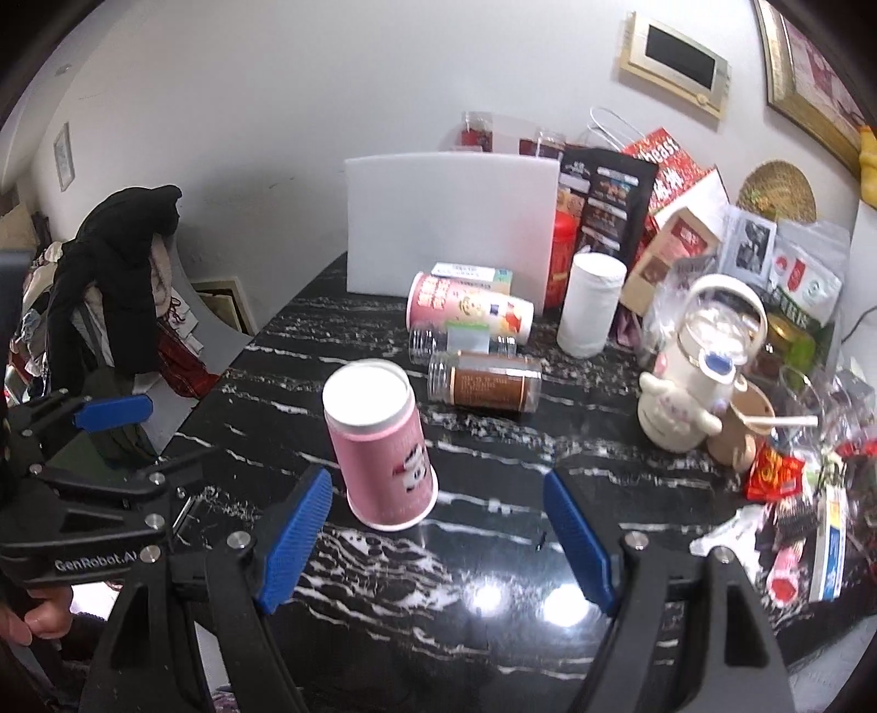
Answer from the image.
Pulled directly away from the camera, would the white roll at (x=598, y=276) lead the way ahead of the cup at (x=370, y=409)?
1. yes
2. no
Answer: 1
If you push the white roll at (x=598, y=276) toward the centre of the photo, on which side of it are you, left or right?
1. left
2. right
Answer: 2
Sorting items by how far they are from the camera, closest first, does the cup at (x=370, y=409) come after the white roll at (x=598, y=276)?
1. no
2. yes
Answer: 1
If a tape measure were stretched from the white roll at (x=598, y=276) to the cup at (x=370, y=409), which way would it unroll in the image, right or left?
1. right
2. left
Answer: 2
